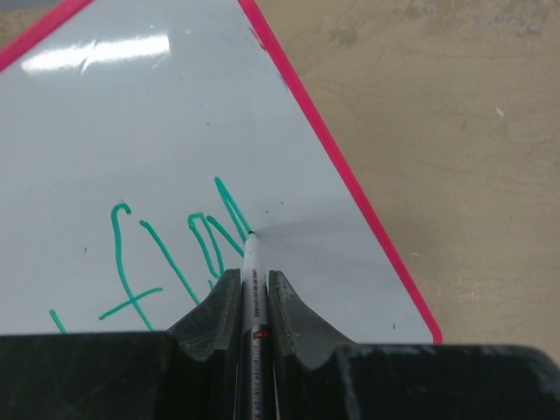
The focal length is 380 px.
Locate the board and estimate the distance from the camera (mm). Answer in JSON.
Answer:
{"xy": [102, 131], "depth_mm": 155}

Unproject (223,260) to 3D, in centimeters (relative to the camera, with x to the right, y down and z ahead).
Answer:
(-2.8, 2.5, 18.8)

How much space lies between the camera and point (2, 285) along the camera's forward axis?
17.6 cm

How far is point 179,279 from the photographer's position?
0.189 metres

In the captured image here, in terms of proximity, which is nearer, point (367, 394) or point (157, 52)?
point (367, 394)

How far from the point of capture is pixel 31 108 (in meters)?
0.147

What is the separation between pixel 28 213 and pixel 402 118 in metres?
0.257

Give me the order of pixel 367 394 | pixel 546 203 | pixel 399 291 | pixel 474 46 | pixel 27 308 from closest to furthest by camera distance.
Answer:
pixel 367 394
pixel 27 308
pixel 399 291
pixel 546 203
pixel 474 46

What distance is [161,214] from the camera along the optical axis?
173 mm

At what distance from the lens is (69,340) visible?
0.112ft

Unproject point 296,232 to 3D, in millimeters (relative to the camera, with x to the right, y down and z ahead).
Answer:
(8, 11, 188)

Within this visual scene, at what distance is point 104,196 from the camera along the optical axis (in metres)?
0.166

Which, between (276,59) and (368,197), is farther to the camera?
(368,197)

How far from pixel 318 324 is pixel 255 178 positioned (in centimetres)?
9.4

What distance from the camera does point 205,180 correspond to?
0.558 ft

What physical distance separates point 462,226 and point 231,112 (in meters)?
0.200

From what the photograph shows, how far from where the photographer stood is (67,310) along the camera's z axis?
0.187 meters

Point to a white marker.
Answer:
[249, 254]

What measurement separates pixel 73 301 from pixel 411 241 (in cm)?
22.5
